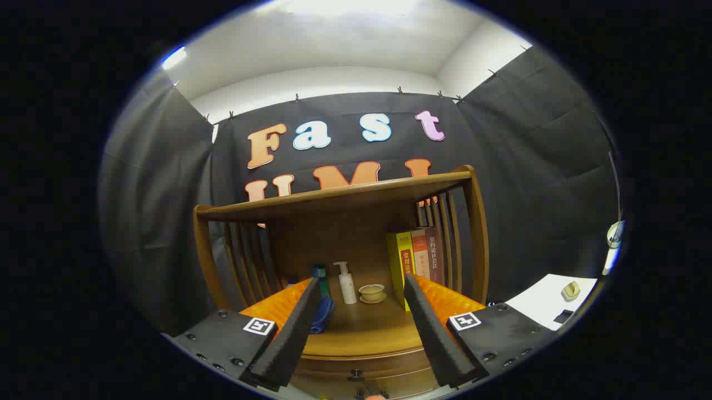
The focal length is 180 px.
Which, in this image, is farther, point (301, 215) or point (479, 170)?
point (479, 170)

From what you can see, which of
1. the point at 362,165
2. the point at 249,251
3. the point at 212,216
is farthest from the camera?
the point at 362,165

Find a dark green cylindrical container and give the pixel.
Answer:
[320,274]

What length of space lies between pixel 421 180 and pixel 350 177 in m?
0.756

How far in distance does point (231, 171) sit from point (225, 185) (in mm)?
115

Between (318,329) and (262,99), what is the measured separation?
1782 millimetres

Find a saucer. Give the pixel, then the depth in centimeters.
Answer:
(380,300), 55.0 centimeters

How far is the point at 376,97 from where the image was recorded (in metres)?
1.151

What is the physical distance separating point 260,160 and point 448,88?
1916 millimetres

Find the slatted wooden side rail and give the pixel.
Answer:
(456, 233)

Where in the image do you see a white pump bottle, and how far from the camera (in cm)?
(346, 284), 57.8 cm

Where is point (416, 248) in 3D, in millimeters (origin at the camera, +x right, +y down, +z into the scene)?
(150, 128, 464)

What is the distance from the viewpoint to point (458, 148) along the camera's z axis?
111.5 centimetres

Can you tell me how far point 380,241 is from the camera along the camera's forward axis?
0.634m

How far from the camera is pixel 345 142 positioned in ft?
3.484

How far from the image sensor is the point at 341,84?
1.189 m

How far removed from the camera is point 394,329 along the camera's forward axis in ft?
1.219

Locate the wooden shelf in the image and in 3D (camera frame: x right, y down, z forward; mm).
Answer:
(356, 328), at (-12, 391, 403)

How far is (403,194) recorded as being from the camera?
401mm

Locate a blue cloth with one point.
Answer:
(322, 316)

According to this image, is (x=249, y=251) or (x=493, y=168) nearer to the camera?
(x=249, y=251)

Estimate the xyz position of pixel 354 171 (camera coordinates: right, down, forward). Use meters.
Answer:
(-0.037, -0.238, 1.030)

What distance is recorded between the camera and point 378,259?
0.625m
